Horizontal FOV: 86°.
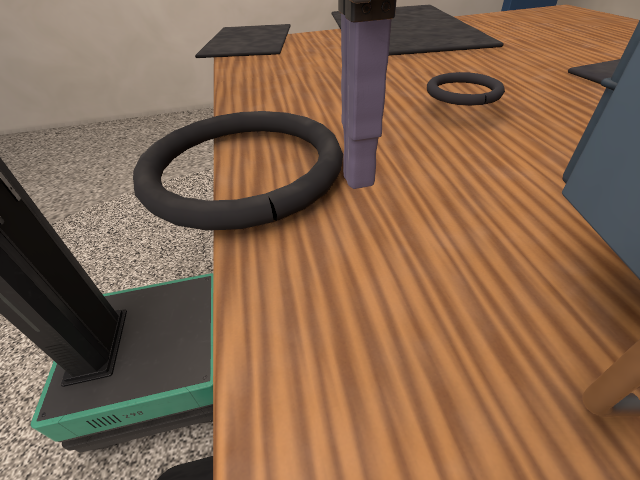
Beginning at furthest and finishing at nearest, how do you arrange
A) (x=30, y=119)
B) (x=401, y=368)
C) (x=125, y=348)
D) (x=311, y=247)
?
(x=30, y=119), (x=125, y=348), (x=311, y=247), (x=401, y=368)

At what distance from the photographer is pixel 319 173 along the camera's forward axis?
0.46 m

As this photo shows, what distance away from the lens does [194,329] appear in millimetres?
989

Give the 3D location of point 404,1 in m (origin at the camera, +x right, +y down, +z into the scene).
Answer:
(0.656, -1.850, 2.673)

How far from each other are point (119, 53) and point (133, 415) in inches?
102.12

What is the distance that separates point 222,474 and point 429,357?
18.5 cm

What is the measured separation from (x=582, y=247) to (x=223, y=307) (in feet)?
1.31

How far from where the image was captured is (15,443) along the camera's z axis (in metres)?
1.01

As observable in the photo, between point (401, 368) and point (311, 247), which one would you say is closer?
point (401, 368)

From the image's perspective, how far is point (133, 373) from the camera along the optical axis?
898 mm

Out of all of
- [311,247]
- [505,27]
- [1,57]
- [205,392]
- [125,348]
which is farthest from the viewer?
[1,57]

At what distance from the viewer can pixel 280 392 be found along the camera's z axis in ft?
0.93

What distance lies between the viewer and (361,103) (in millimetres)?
190

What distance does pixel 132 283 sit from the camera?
1457mm

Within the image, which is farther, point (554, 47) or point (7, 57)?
point (7, 57)

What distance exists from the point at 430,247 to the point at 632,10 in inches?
115.73

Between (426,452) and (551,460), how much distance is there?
0.09 meters

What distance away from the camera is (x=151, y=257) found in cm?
156.8

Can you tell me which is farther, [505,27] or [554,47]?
[505,27]

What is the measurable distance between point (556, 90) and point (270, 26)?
1.00 meters

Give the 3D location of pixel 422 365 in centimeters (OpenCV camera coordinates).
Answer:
(8.8, 10.8, 29.5)

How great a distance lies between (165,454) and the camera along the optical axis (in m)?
0.97

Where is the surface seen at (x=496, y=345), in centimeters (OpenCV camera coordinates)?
(15.7, 9.4, 30.6)
